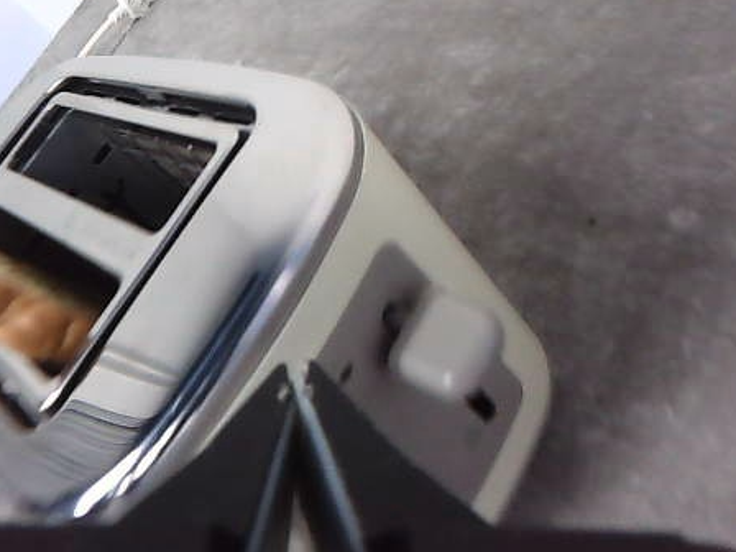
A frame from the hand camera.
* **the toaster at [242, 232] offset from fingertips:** left 1.6 centimeters / up 0.1 centimeters / forward 8.5 centimeters
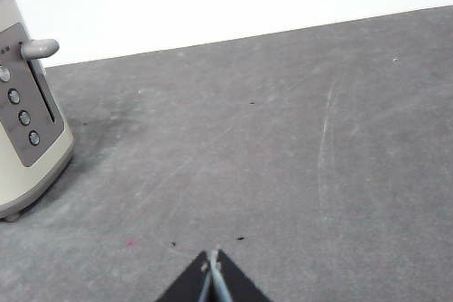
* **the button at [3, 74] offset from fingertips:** left 17.6 centimeters / up 3.2 centimeters / forward 24.9 centimeters
